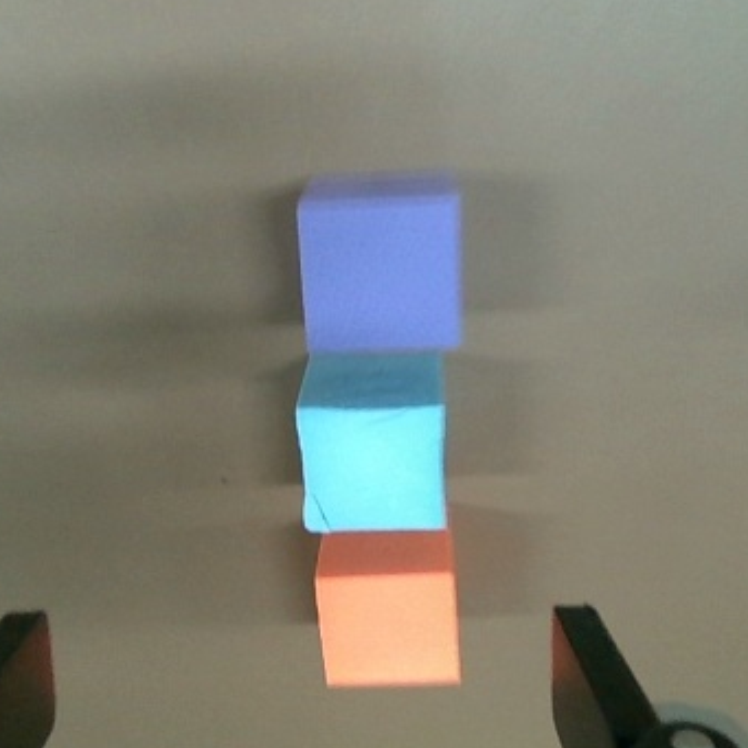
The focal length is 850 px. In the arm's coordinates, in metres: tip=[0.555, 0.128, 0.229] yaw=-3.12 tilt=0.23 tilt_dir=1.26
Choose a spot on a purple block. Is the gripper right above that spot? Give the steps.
Purple block: pixel (380, 264)
Where the gripper would land: (360, 318)
Error right in the picture ≈ 0.008 m
Error up in the picture ≈ 0.023 m
Picture right, in the arm's axes = (cos(yaw), sin(yaw)) = (cos(-3.12), sin(-3.12)) = (-1.000, -0.022)
Picture up, in the arm's axes = (-sin(yaw), cos(yaw)) = (0.022, -1.000)
Move = error right * picture right + error up * picture up = 0.008 * (-1.000, -0.022) + 0.023 * (0.022, -1.000) = (-0.007, -0.023) m
Target = tip + move = (0.555, 0.128) + (-0.007, -0.023) = (0.548, 0.105) m
Length of the move = sqrt((-0.007)^2 + (-0.023)^2) = 0.024 m
Lined up (within 0.02 m)? 0.024 >= 0.02, so no
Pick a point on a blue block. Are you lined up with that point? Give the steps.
Blue block: pixel (374, 437)
Where the gripper would land: (360, 318)
Error right in the picture ≈ 0.005 m
Error up in the picture ≈ -0.052 m
Picture right, in the arm's axes = (cos(yaw), sin(yaw)) = (cos(-3.12), sin(-3.12)) = (-1.000, -0.022)
Picture up, in the arm's axes = (-sin(yaw), cos(yaw)) = (0.022, -1.000)
Move = error right * picture right + error up * picture up = 0.005 * (-1.000, -0.022) + (-0.052) * (0.022, -1.000) = (-0.006, 0.052) m
Target = tip + move = (0.555, 0.128) + (-0.006, 0.052) = (0.549, 0.180) m
Length of the move = sqrt((-0.006)^2 + 0.052^2) = 0.052 m
Lined up (within 0.02 m)? 0.052 >= 0.02, so no
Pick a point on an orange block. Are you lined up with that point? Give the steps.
Orange block: pixel (391, 606)
Where the gripper would land: (360, 318)
Error right in the picture ≈ 0.012 m
Error up in the picture ≈ -0.137 m
Picture right, in the arm's axes = (cos(yaw), sin(yaw)) = (cos(-3.12), sin(-3.12)) = (-1.000, -0.022)
Picture up, in the arm's axes = (-sin(yaw), cos(yaw)) = (0.022, -1.000)
Move = error right * picture right + error up * picture up = 0.012 * (-1.000, -0.022) + (-0.137) * (0.022, -1.000) = (-0.015, 0.137) m
Target = tip + move = (0.555, 0.128) + (-0.015, 0.137) = (0.540, 0.265) m
Length of the move = sqrt((-0.015)^2 + 0.137^2) = 0.138 m
Lined up (within 0.02 m)? 0.138 >= 0.02, so no
